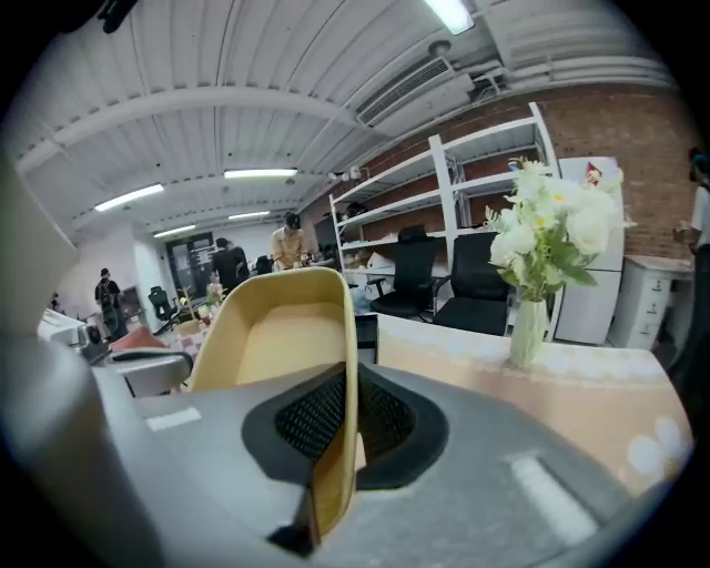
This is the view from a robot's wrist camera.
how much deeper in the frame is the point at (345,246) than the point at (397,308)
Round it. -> Around 1.4 metres
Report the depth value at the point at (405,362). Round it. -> Around 0.3 metres
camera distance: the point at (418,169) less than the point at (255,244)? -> Yes
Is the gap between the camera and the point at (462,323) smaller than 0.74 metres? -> No
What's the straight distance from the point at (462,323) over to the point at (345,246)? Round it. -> Around 2.2 metres
